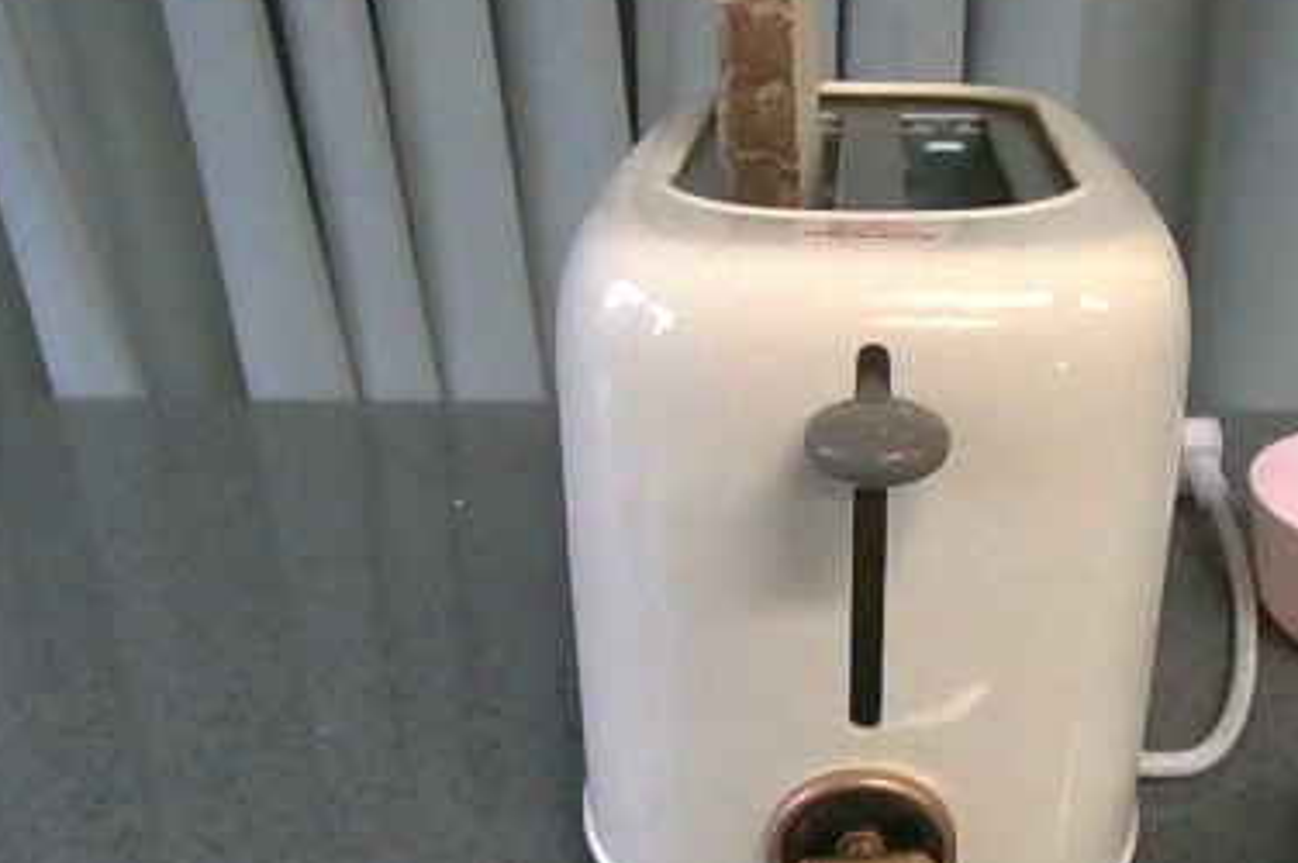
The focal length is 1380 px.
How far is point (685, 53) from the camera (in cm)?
55.2
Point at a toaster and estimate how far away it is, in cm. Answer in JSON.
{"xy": [868, 422], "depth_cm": 23.3}
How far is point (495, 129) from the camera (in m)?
0.576
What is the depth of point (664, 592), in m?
0.270
